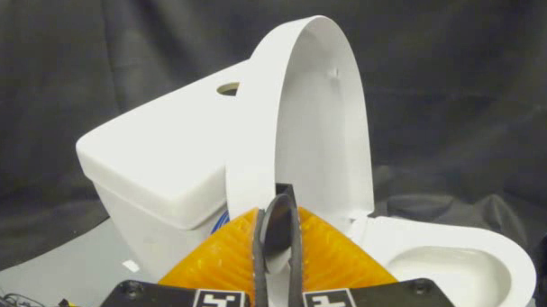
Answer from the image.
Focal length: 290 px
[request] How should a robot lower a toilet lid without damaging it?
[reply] Slowly, without letting it slam
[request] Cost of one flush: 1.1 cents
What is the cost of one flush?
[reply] 1.1 cents
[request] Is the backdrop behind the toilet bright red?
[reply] No, it's dark
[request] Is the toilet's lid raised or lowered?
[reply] Raised
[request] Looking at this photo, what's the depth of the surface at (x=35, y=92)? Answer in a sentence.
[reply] It's 743 millimeters away.
